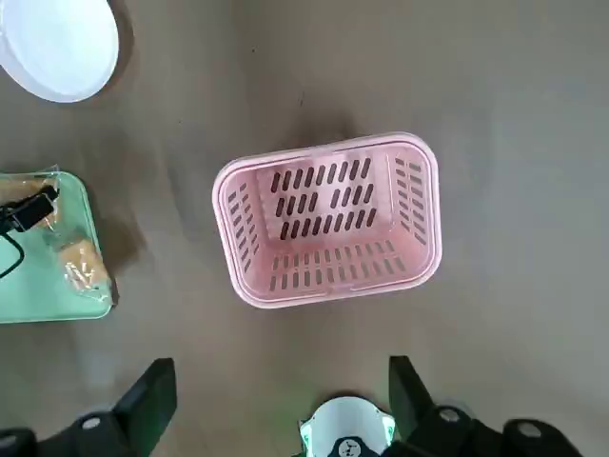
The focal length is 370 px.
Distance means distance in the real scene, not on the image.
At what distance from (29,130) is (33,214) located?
14.7 cm

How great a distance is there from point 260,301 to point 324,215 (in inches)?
7.65

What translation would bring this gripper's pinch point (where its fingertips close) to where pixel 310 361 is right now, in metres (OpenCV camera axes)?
(0.018, 0.194, 0.541)

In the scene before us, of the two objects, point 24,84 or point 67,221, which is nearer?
point 24,84

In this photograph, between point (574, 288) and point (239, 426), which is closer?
point (574, 288)

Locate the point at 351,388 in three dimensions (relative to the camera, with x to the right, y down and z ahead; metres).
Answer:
(0.090, 0.309, 0.715)

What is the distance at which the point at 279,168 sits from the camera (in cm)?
58.7

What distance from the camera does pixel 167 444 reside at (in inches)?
30.02

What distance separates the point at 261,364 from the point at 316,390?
0.399ft

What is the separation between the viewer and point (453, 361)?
2.276 feet

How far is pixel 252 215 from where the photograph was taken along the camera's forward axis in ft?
1.910

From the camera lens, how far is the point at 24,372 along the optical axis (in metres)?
0.713

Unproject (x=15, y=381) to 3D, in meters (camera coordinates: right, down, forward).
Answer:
(-0.569, 0.297, 0.719)

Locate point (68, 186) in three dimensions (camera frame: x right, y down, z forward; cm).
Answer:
(-38.8, -7.2, 59.7)

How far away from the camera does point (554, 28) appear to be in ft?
1.717

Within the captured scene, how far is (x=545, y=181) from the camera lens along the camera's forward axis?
590mm

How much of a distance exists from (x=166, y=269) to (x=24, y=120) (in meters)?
0.320

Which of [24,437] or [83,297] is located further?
[83,297]

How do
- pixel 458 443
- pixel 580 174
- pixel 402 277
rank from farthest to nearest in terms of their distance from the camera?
pixel 580 174
pixel 402 277
pixel 458 443

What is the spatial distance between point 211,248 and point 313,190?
202mm

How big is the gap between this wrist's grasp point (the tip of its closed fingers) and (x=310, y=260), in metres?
0.426

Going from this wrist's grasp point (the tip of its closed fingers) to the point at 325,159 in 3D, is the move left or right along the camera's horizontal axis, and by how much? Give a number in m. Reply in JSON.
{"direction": "right", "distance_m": 0.041}

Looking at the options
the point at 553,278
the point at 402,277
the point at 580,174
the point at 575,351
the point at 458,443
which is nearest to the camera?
the point at 458,443

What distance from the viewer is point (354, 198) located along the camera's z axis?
0.601 metres

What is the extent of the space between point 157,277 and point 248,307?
17.0cm

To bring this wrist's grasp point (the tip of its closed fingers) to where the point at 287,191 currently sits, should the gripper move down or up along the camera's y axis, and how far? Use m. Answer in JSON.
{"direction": "up", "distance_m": 0.117}

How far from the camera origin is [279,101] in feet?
1.833
